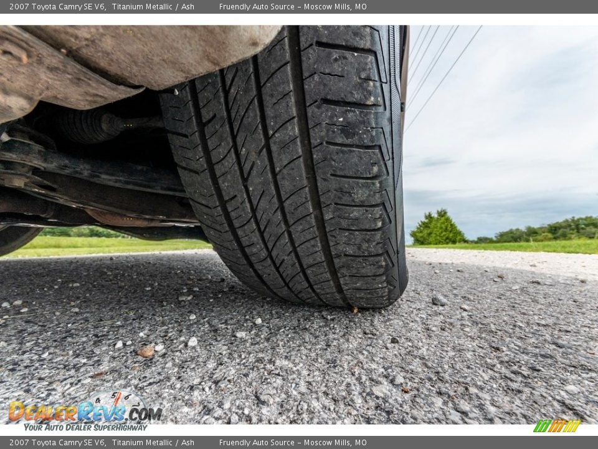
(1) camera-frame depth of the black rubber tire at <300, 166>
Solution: approximately 36.0 centimeters
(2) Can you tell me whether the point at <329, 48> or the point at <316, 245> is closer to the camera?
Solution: the point at <329, 48>
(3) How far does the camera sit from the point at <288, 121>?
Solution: approximately 34.1 centimeters
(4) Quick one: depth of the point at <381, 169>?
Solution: approximately 36.1 centimeters
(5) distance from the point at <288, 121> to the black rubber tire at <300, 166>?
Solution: approximately 4.6 centimeters
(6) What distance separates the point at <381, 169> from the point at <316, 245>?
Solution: approximately 11.4 centimeters
